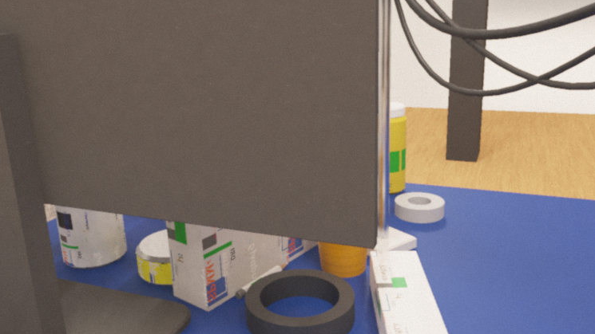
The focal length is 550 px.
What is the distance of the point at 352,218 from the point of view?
35.4 cm

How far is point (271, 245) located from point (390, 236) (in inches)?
5.91

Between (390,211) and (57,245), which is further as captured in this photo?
(390,211)

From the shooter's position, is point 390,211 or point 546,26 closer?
point 546,26

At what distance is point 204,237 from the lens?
528 mm

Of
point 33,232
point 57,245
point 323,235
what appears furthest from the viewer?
point 57,245

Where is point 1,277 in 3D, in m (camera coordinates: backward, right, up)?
(-0.460, -0.249, -0.093)

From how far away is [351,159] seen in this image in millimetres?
343

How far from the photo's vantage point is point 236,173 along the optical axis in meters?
0.376

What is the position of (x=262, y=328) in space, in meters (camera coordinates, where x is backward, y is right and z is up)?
(-0.495, -0.031, -0.144)

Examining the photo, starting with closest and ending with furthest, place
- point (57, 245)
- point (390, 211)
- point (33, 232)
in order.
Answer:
point (33, 232), point (57, 245), point (390, 211)

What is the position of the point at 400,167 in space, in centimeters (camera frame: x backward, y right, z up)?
(-83.1, 15.4, 0.0)

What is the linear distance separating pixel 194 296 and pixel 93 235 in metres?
0.157

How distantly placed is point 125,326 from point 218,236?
0.388 feet

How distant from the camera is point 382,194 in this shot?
64.5cm

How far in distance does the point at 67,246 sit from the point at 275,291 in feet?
0.841

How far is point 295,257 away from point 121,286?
0.197m

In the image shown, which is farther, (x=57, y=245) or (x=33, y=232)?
(x=57, y=245)

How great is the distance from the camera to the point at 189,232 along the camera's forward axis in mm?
534

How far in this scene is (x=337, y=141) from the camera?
0.343 meters

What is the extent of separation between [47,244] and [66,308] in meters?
0.115

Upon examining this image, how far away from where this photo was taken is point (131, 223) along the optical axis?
2.525ft

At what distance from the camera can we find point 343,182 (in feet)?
1.146
